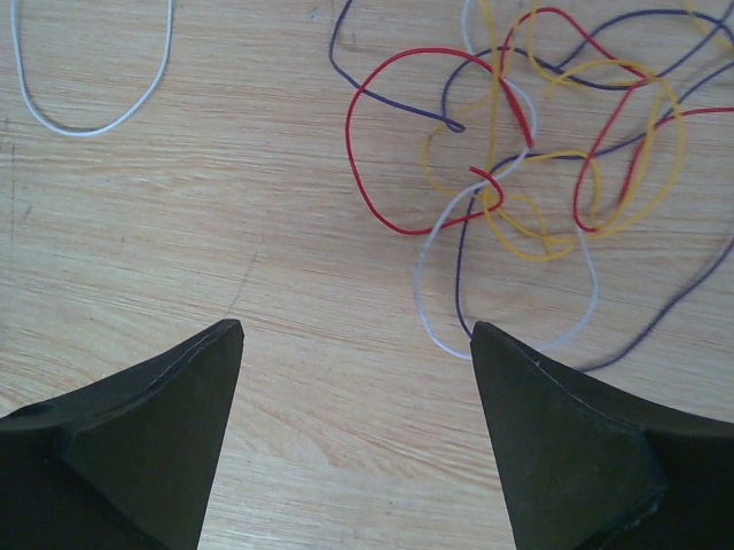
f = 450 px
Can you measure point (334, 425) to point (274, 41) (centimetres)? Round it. 20 centimeters
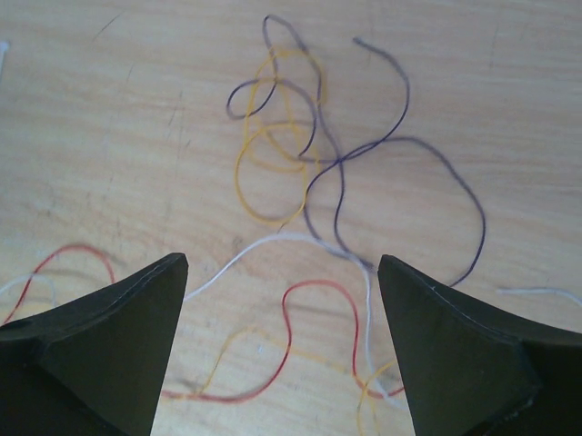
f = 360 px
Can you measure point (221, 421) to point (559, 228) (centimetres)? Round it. 31 centimeters
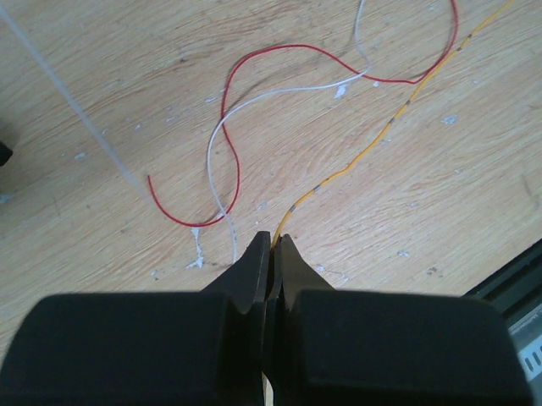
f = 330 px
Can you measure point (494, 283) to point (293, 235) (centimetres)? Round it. 23 centimeters
